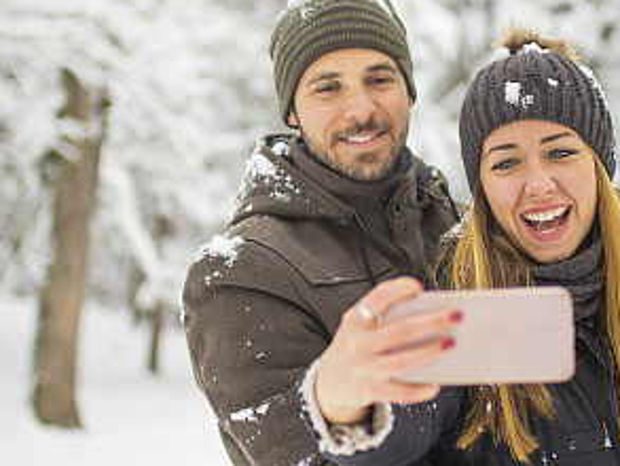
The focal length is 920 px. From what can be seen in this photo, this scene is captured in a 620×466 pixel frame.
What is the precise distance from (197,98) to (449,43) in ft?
10.5

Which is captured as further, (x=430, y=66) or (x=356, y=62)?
(x=430, y=66)

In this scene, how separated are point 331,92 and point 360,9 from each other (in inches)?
9.2

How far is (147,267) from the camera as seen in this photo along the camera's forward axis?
12382 millimetres

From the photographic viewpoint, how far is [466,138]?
1985mm

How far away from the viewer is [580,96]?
6.19 feet

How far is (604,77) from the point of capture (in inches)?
585

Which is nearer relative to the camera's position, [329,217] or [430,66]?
[329,217]

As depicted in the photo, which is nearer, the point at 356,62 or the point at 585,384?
the point at 585,384

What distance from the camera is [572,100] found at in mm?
1873

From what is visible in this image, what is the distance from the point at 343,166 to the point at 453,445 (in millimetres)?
673

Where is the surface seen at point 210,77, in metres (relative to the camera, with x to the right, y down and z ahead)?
(-1.35, -2.13, 12.49)

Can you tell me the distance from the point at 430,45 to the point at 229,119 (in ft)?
11.6

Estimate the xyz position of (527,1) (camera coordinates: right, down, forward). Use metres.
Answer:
(3.35, -3.56, 13.97)

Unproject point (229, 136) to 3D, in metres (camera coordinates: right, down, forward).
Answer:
(-1.12, -1.35, 12.78)

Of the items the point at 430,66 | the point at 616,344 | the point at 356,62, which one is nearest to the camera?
the point at 616,344

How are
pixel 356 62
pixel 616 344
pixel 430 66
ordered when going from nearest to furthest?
pixel 616 344 < pixel 356 62 < pixel 430 66

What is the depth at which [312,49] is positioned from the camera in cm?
222

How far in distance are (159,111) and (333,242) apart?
797 centimetres

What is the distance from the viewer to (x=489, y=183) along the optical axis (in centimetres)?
189

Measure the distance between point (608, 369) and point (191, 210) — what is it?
11.1m

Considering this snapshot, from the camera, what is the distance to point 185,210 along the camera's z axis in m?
13.4

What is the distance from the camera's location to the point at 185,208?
1310cm
